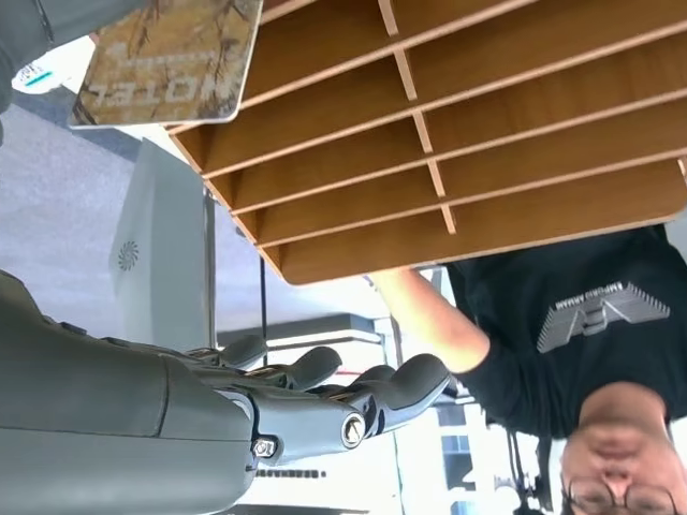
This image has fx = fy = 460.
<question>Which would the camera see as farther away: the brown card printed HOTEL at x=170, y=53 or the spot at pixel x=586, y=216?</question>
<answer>The spot at pixel x=586, y=216.</answer>
